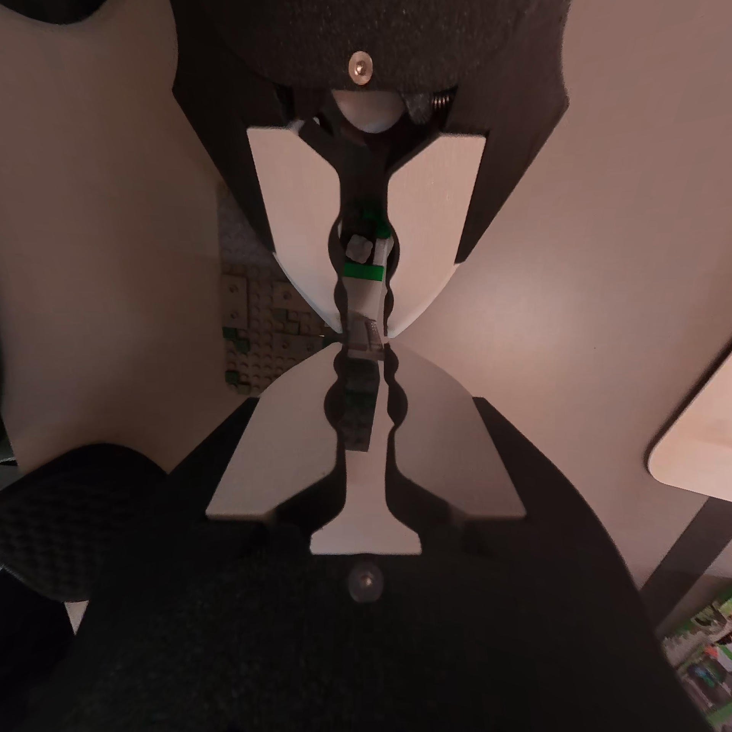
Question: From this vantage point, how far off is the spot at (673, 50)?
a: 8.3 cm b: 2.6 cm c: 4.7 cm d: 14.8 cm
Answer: d

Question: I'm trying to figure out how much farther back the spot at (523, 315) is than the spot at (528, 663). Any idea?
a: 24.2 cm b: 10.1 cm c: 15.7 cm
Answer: c

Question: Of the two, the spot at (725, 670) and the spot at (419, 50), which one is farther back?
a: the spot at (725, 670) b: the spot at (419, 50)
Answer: a

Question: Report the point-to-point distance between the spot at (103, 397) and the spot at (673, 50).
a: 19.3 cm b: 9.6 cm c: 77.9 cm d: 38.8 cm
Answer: d

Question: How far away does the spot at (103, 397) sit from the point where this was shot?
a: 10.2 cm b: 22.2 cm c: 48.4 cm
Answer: b

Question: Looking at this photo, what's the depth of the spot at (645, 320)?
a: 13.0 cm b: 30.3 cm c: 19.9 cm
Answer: c

